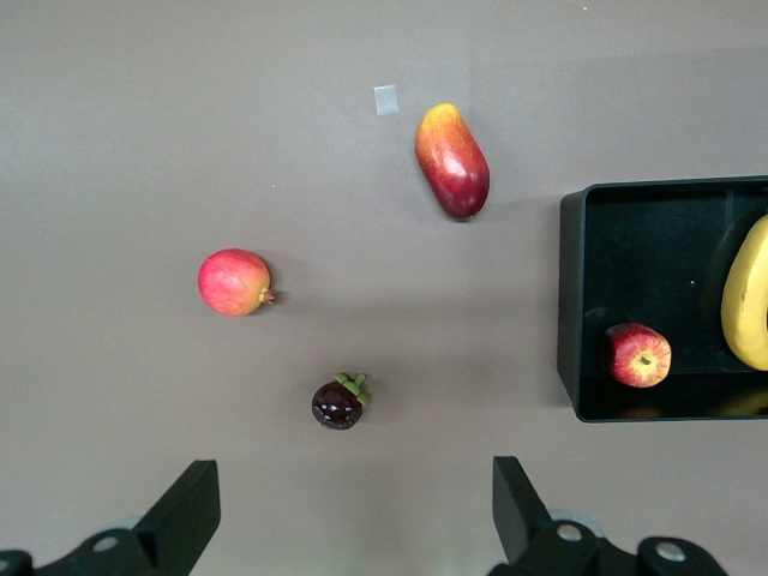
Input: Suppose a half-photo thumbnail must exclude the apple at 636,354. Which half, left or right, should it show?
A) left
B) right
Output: A)
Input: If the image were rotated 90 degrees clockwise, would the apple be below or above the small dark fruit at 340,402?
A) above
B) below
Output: B)
